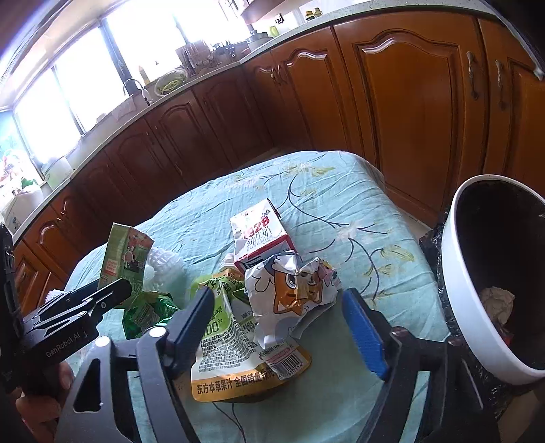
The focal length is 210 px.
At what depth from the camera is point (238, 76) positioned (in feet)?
3.534

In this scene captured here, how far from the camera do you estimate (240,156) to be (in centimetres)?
142.0

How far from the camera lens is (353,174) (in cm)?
23.3

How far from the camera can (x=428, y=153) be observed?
44.8 cm

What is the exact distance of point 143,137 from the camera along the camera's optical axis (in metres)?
1.041

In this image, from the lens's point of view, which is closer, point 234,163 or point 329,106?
point 329,106

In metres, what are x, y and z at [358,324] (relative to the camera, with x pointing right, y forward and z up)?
(0.038, 0.086, -0.042)

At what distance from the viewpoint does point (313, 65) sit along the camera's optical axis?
0.596m

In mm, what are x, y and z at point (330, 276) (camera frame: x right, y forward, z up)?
(34, 130, -27)

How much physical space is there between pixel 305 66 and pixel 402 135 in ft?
1.568

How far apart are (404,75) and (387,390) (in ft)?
2.026

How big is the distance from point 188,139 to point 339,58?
106.3 cm

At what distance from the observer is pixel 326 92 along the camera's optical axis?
25.83 inches

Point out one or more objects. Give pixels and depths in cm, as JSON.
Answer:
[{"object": "cartoon wrapper", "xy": [289, 296], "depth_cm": 11.4}]

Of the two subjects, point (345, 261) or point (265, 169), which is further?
point (265, 169)

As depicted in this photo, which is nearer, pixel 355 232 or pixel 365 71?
pixel 355 232

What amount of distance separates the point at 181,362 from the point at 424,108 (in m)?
0.633

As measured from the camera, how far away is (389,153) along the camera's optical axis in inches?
23.63
